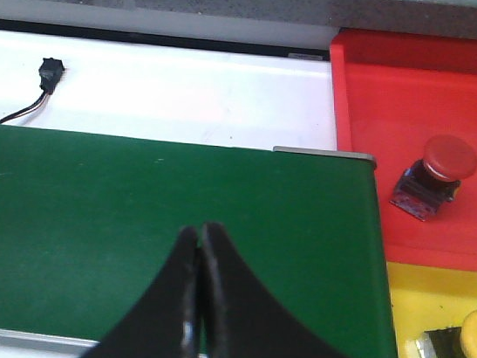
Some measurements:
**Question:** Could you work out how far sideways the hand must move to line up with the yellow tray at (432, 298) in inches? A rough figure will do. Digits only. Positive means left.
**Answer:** -7

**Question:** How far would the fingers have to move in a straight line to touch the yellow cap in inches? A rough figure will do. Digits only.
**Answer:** 9

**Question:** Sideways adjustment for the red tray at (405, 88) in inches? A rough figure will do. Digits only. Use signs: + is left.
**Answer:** -9

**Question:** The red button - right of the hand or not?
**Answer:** Yep

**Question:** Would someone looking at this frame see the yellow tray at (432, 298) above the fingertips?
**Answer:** Nope

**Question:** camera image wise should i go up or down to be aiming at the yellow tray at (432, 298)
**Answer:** down

